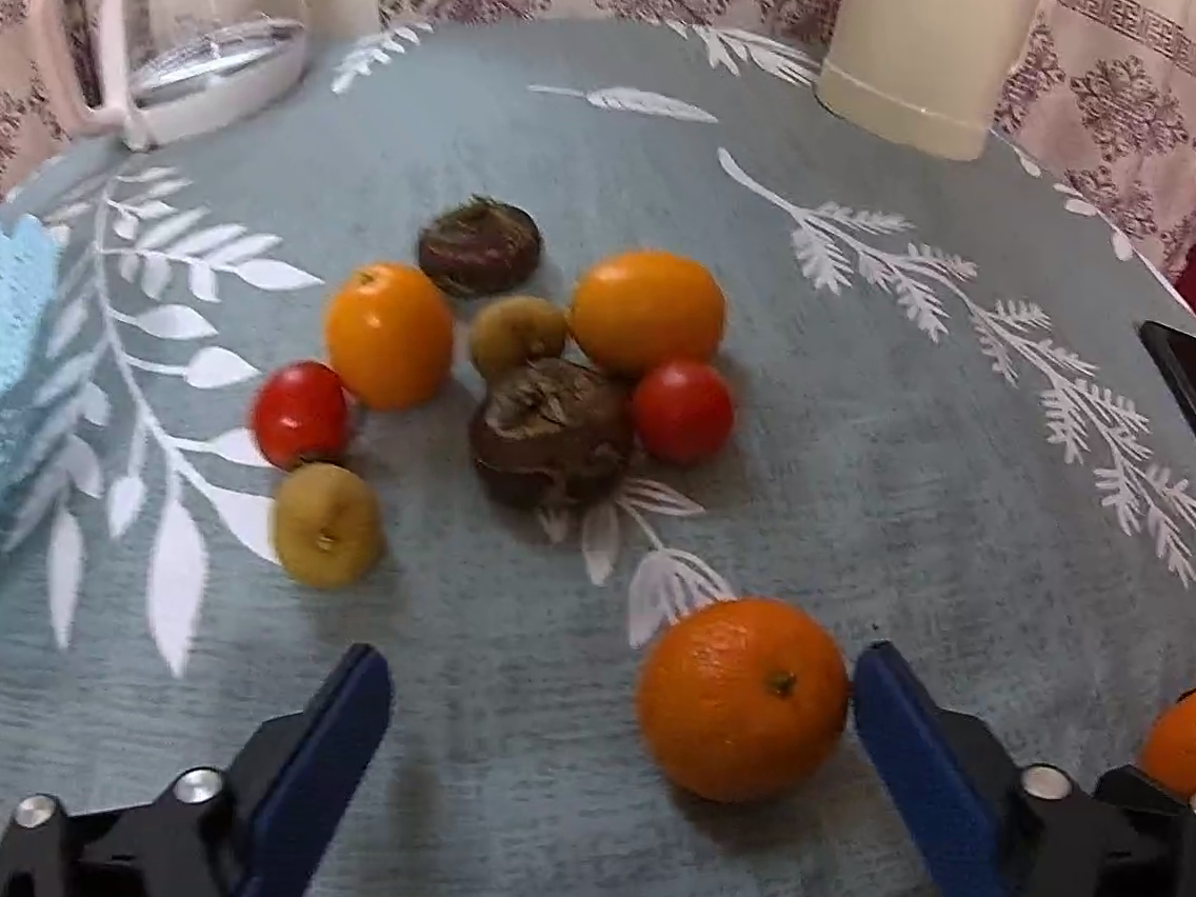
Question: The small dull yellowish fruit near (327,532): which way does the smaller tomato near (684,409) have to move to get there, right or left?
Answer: left

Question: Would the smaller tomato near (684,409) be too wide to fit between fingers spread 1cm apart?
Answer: yep

